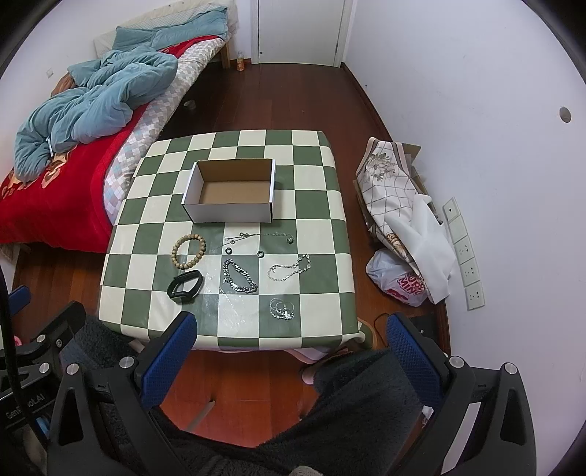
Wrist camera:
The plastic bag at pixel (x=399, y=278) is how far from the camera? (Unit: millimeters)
754 mm.
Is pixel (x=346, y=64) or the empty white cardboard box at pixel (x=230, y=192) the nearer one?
The empty white cardboard box at pixel (x=230, y=192).
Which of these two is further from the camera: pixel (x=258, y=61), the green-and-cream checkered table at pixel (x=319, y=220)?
Pixel (x=258, y=61).
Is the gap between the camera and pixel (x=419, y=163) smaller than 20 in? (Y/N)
N.
